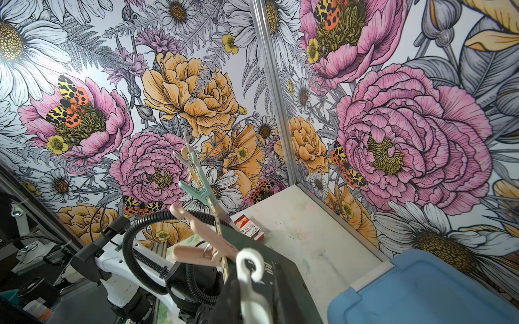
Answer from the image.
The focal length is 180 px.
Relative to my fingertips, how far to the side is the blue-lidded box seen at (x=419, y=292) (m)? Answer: 0.282 meters to the right
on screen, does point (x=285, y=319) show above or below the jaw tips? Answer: below
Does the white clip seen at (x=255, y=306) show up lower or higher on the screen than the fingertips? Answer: lower
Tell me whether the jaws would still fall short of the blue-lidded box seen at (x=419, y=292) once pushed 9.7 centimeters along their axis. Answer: yes
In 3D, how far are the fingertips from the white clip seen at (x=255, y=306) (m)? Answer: 0.016 meters
